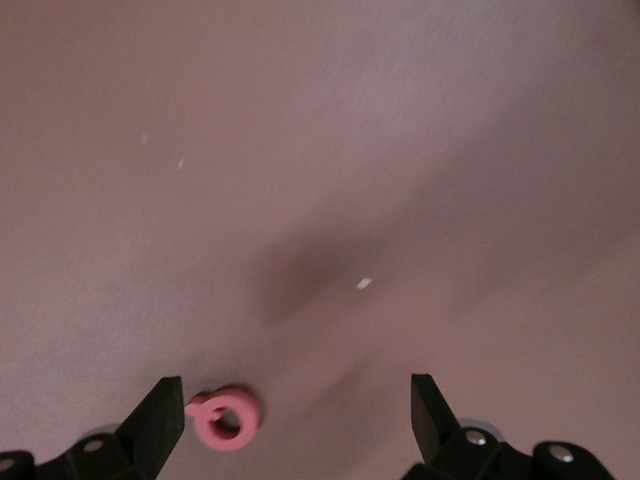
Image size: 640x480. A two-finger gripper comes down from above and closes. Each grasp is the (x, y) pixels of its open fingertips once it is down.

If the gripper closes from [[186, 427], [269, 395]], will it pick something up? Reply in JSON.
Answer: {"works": true}

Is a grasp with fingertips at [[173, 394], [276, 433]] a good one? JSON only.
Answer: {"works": true}

